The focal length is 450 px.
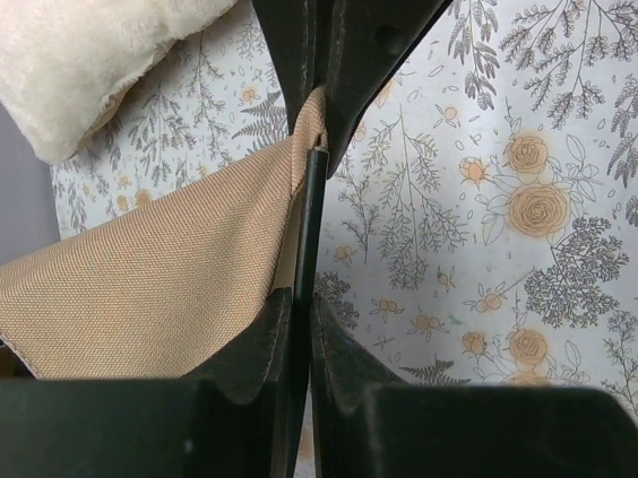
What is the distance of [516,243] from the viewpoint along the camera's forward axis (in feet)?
1.114

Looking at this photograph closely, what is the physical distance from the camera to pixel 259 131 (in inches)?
16.97

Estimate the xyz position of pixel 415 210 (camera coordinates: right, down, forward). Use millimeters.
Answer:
(80, -23, 372)

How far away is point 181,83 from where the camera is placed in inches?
18.36

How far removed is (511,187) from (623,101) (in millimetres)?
86

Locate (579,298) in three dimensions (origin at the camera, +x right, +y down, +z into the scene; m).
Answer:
(0.190, 0.044, 0.325)

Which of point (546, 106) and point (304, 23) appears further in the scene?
point (546, 106)

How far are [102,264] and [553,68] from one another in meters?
0.318

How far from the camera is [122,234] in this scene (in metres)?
0.138

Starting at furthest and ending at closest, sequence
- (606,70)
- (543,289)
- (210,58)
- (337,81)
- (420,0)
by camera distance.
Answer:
(210,58) → (543,289) → (606,70) → (337,81) → (420,0)

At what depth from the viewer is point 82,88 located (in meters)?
0.431

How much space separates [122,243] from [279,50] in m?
0.075

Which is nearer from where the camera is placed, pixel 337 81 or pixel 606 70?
pixel 337 81

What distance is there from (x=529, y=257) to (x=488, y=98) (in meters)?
0.123

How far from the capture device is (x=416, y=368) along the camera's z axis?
0.390 meters

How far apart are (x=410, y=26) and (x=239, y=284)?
87 millimetres

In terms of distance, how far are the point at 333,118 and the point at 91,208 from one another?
1.724 ft

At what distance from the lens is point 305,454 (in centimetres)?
45.9

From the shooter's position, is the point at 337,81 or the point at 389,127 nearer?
the point at 337,81

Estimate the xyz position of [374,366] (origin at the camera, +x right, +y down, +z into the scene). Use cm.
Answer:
(1.1, 2.5, 8.5)

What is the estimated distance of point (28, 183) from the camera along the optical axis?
1.917 feet

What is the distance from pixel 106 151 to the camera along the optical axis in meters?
0.536

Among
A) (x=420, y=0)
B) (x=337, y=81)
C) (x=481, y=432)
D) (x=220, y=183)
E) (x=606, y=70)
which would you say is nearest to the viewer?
(x=481, y=432)
